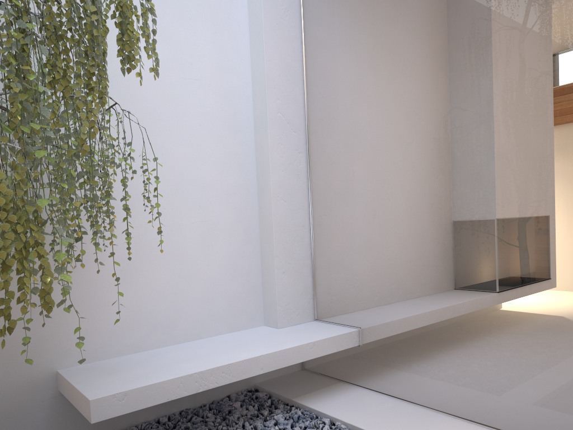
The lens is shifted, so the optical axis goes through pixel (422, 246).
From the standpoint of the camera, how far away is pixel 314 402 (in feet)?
9.29

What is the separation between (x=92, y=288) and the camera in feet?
8.34

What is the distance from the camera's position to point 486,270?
7.60ft

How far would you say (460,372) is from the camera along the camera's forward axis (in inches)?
97.3

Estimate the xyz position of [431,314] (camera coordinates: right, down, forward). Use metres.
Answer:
(0.07, 0.37, 2.59)

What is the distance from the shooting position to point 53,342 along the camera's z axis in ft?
7.95

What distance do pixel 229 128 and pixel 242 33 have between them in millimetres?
648

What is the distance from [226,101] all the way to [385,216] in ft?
4.41

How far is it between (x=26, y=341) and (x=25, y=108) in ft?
3.33

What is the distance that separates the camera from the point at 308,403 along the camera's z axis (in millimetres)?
2819

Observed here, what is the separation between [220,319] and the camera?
306 centimetres

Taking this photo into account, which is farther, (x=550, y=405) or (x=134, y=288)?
(x=134, y=288)

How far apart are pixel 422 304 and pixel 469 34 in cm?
141

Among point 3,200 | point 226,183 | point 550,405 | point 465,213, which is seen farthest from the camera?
point 226,183

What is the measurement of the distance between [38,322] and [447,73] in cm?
241

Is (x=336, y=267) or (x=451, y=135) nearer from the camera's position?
(x=451, y=135)

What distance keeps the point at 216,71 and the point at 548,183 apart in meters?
2.27

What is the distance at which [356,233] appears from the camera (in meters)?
2.99

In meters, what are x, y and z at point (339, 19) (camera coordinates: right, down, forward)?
(-0.52, -1.43, 2.96)

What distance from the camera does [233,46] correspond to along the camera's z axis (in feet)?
10.1

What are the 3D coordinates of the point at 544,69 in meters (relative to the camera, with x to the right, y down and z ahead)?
(0.53, -0.77, 2.04)

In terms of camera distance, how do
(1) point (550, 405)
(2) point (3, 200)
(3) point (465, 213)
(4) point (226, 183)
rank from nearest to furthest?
(2) point (3, 200) → (1) point (550, 405) → (3) point (465, 213) → (4) point (226, 183)

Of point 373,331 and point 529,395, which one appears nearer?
point 529,395
